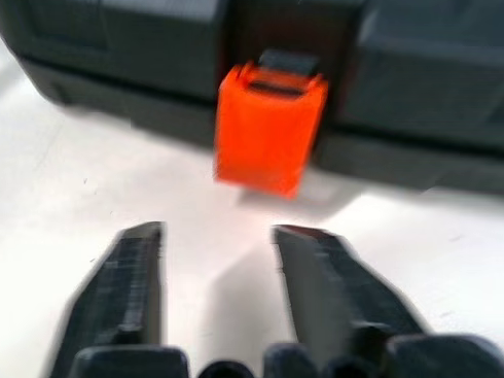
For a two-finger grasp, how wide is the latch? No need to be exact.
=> 3 centimeters.
